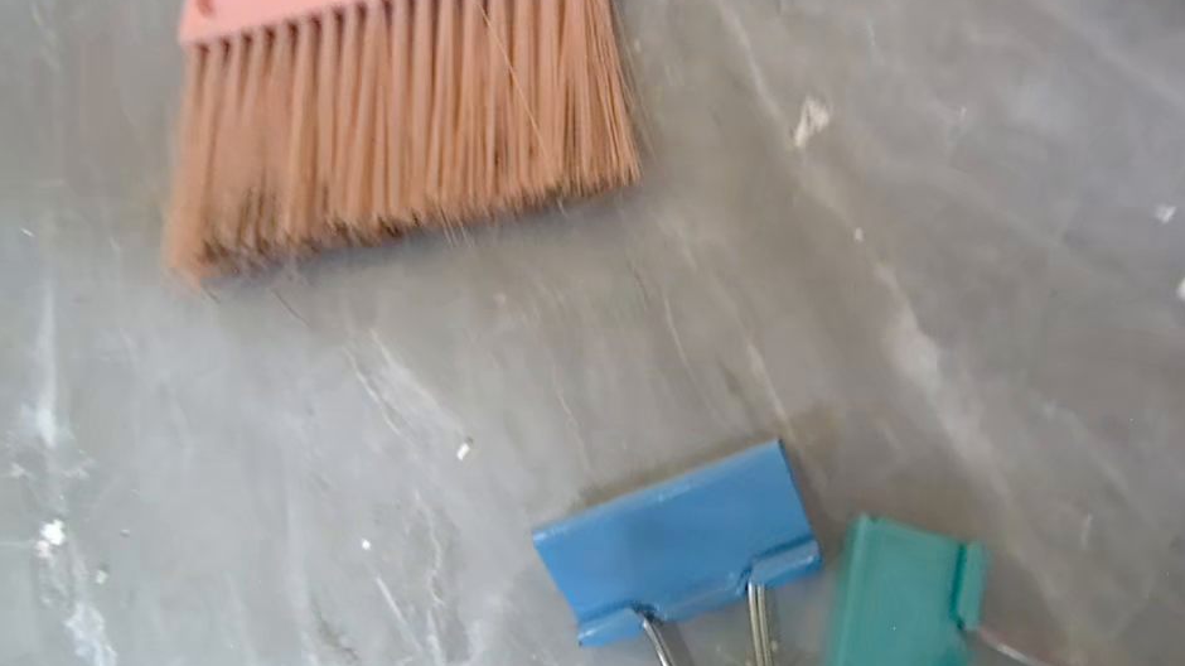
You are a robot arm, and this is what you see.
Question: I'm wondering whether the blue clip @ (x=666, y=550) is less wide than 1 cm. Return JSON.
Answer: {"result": false}

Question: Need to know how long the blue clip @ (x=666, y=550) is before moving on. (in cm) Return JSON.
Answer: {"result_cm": 5.0}

